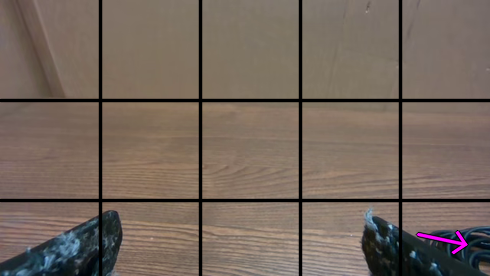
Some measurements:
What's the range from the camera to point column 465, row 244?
27.1cm
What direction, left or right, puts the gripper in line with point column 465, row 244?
Right
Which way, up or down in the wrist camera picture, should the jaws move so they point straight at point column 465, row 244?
Down
